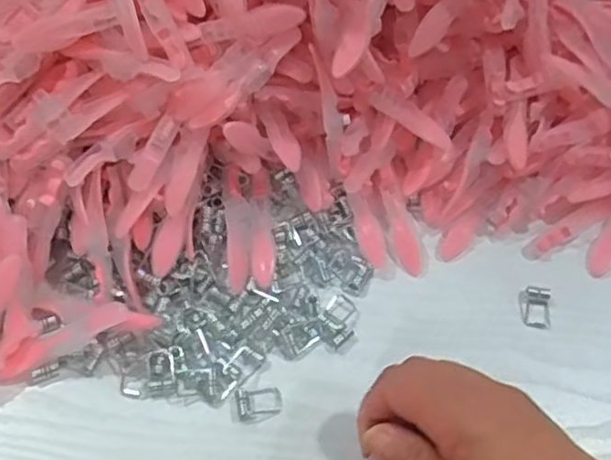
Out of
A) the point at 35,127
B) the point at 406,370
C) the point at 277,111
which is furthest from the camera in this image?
the point at 277,111

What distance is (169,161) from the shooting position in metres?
0.353

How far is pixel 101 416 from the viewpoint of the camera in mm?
328

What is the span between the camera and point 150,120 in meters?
0.349

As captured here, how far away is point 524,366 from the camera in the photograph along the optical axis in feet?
1.163

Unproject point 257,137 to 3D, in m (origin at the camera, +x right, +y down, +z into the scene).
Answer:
(-0.027, -0.051, 0.370)

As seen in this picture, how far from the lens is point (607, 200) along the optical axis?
0.407 metres

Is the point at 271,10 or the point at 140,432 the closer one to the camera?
the point at 140,432

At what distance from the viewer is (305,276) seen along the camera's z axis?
1.229ft

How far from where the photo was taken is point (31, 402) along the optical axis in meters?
0.331

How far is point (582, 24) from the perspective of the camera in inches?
15.63

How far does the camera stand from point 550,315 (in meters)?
0.373

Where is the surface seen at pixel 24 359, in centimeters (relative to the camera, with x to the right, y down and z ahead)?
(-14.0, 6.5, 33.1)

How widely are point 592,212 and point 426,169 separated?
106 millimetres

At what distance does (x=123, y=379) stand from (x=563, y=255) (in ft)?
0.850

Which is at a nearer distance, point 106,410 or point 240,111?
point 106,410

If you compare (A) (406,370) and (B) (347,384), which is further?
(B) (347,384)

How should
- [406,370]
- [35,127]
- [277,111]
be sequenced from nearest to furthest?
1. [406,370]
2. [35,127]
3. [277,111]

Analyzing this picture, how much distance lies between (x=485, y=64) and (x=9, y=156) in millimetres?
277

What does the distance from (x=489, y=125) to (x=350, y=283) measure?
126 mm

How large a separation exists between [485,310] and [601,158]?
0.118 meters

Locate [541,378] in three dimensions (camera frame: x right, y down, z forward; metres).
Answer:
(0.124, 0.078, 0.351)

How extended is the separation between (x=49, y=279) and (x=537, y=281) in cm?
27.6
